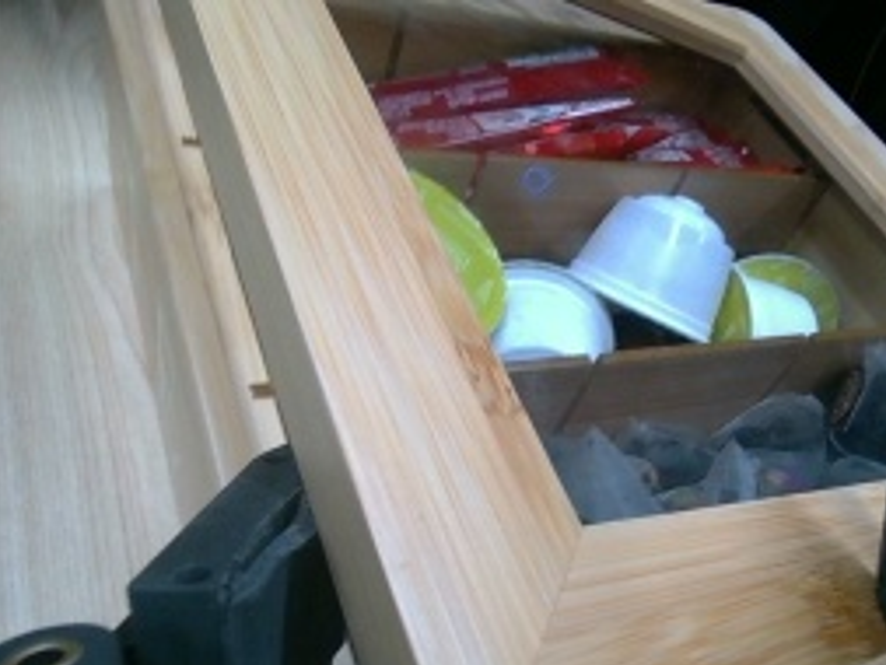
**Question:** Quick one: depth of the cup at 653,260? No need to be exact. Tell me briefly.
**Answer:** Somewhere near 21 cm.

**Question:** Does the cup at 653,260 have a width larger than 6.7 cm? Yes or no?
**Answer:** no

